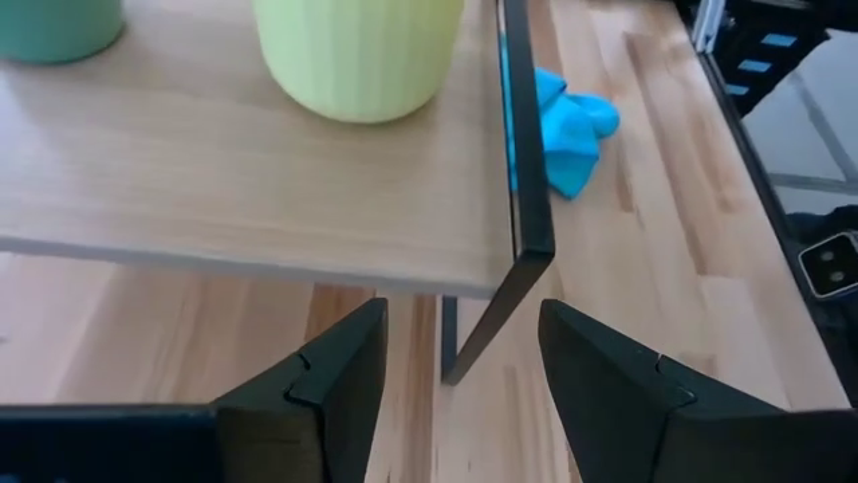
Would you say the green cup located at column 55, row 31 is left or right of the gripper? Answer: left
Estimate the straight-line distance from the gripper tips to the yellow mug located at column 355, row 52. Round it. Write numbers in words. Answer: eleven centimetres
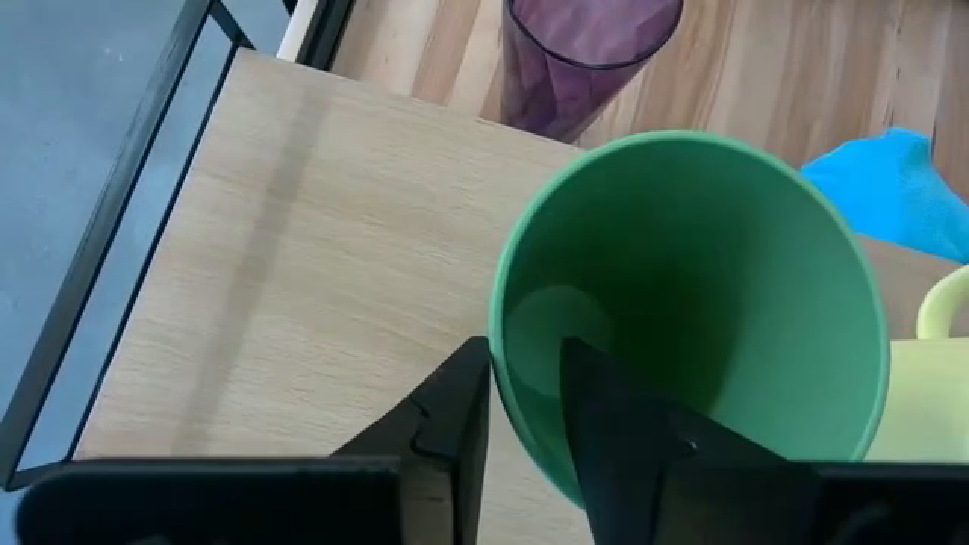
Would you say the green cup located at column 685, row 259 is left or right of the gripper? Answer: right
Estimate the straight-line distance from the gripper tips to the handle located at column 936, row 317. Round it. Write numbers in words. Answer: twenty-three centimetres
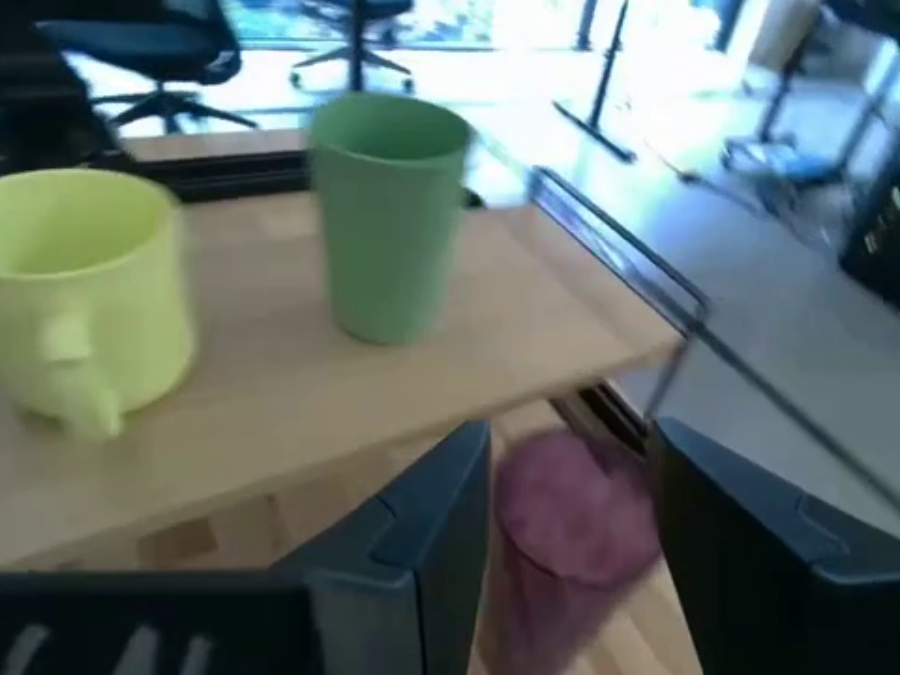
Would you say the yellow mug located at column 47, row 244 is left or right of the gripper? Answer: left
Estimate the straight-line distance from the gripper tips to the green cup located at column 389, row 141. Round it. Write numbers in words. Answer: twenty-eight centimetres
